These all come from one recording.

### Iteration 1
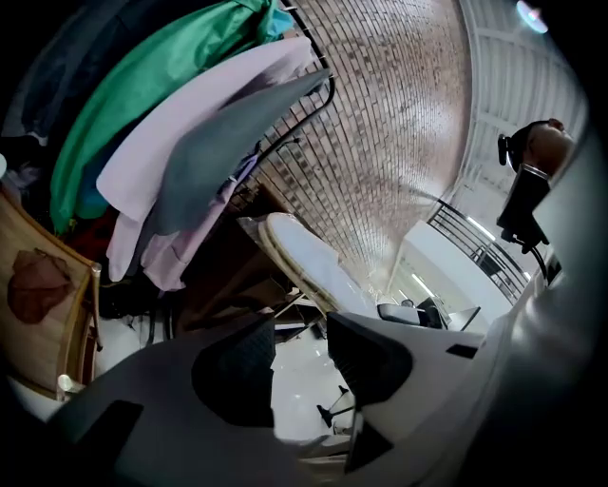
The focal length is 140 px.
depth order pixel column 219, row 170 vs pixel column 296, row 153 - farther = Pixel column 296, row 153.
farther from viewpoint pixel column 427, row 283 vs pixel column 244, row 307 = Pixel column 427, row 283.
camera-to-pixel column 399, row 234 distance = 2437 millimeters.

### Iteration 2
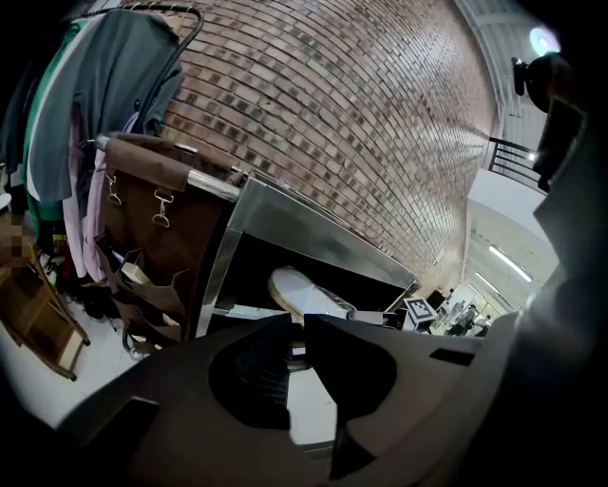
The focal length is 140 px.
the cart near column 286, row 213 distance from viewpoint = 207 millimeters.
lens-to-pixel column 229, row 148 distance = 513 millimeters.
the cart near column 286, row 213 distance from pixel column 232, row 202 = 78 millimeters.
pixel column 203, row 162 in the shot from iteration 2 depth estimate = 433 millimeters.
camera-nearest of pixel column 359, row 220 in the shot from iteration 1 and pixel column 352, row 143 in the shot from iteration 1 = Pixel column 352, row 143 in the shot from iteration 1.
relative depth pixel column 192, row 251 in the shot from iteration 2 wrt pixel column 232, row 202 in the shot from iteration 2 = 32 millimeters.
